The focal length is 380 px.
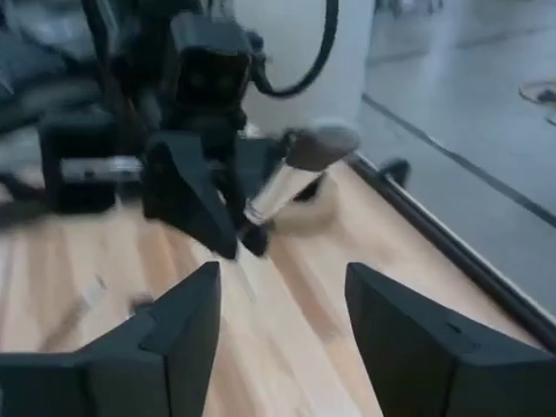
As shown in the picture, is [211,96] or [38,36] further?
[38,36]

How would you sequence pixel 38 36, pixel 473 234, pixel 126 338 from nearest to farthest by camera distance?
pixel 126 338 → pixel 38 36 → pixel 473 234

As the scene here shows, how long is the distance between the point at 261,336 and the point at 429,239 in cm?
29.0

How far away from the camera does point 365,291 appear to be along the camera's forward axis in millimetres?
92

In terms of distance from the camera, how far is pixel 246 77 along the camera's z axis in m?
0.23

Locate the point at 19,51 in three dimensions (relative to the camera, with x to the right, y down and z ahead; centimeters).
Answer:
(-69.5, -42.2, 94.9)

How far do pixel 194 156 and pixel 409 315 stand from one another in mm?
153

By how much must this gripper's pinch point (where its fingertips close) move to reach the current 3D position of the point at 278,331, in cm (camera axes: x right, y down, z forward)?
(-0.1, 12.7, 33.6)

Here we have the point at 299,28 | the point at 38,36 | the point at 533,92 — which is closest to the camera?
the point at 299,28

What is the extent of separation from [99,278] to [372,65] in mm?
3404

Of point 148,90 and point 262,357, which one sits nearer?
point 148,90

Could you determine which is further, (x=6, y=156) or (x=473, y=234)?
(x=473, y=234)

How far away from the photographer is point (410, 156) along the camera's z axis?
7.605 ft

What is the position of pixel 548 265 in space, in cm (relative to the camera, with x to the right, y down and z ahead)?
(114.9, 24.5, 169.2)

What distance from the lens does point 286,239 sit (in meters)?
0.56

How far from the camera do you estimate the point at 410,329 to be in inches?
2.88

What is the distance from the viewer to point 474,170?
7.269ft

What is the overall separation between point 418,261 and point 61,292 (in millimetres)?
486

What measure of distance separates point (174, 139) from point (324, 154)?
11.4 centimetres

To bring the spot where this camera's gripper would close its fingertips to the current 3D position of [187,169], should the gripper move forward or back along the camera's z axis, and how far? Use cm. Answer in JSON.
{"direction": "forward", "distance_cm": 8.2}

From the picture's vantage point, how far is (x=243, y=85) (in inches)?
9.34

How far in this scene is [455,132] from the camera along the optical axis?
8.336 feet

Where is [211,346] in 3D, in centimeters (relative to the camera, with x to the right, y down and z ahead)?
(-1.6, 3.3, 9.0)

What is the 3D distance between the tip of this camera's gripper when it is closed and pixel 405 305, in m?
0.04

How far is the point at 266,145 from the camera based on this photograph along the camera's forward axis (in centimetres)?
24.3

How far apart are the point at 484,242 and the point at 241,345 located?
5.498 feet

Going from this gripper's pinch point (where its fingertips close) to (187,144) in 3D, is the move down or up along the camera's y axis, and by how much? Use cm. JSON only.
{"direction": "up", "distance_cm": 5.5}
